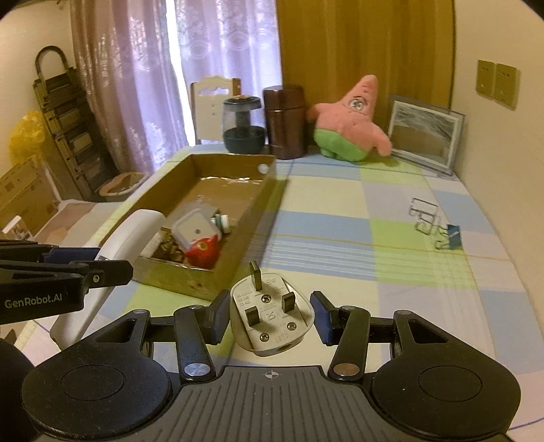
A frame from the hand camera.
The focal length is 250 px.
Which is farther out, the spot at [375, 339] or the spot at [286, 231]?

The spot at [286, 231].

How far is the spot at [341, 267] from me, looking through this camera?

Depth: 35.8 cm.

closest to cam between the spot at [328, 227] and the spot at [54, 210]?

Should be the spot at [328, 227].

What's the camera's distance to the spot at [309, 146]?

The depth is 71.7 cm.

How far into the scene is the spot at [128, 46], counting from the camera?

Estimated at 121.9 cm.

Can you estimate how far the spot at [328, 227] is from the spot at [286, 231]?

It comes to 7.2 cm.

